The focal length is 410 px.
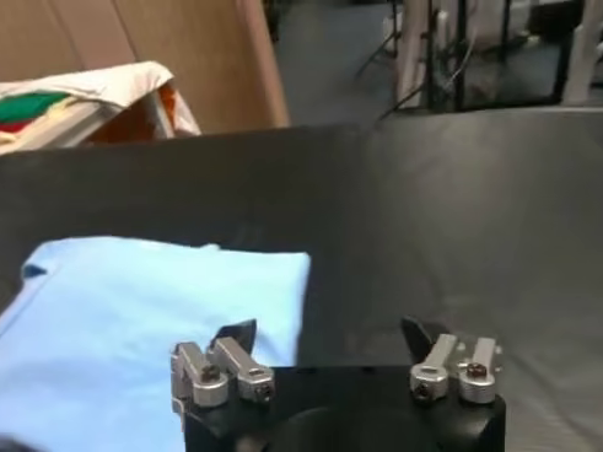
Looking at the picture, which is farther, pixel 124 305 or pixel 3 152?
pixel 3 152

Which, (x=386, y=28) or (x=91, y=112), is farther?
(x=386, y=28)

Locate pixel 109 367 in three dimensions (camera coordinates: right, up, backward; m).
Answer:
(-0.137, -0.102, -0.290)

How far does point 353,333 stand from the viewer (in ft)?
0.955

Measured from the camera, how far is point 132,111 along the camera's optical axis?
1255 mm

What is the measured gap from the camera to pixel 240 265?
13.77 inches

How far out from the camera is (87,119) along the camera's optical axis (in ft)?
3.128

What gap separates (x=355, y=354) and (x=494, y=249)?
150mm

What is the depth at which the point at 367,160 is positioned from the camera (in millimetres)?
485

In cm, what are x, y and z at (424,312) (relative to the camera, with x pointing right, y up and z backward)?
(9.0, -6.4, -29.3)

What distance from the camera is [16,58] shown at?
78.95 inches

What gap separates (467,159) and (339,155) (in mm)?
151

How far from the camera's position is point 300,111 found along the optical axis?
9.634ft

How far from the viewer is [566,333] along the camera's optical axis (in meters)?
0.257

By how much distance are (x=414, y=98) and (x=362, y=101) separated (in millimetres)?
463

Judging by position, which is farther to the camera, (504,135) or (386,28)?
(386,28)

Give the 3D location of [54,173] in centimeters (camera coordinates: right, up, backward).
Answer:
(-38.5, 8.1, -63.7)

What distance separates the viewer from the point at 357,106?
2807 mm

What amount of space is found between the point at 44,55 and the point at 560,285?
2.442 meters

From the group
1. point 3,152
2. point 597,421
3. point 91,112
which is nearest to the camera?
point 597,421

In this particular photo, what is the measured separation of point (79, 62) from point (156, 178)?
1.962 meters

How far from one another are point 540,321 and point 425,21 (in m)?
2.291

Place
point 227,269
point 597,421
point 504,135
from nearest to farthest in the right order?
point 597,421, point 227,269, point 504,135
